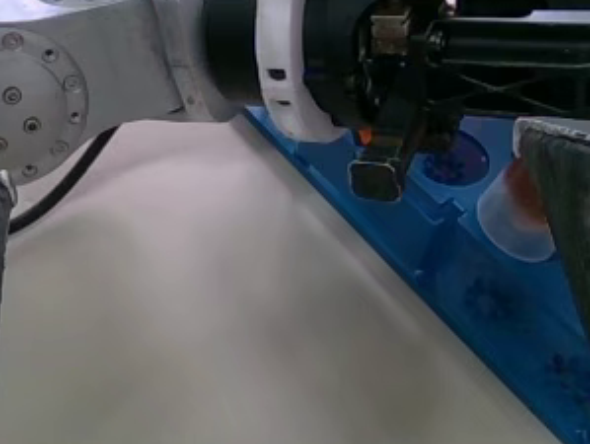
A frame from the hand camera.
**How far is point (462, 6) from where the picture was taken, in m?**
Its depth is about 0.236 metres.

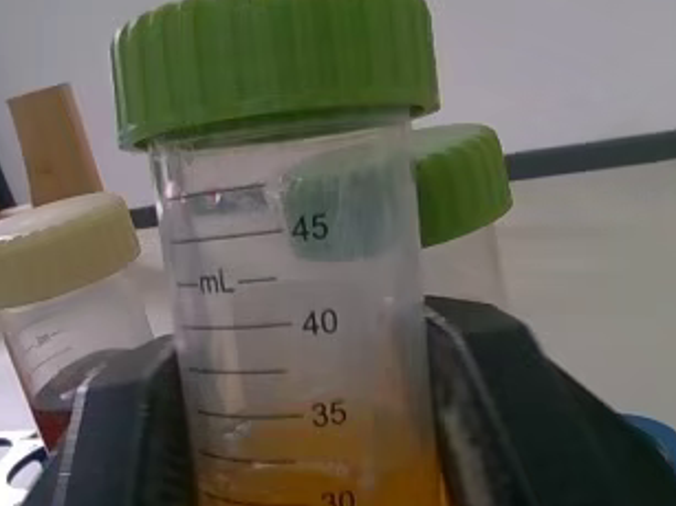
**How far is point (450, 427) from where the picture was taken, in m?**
Its depth is about 0.089 metres.

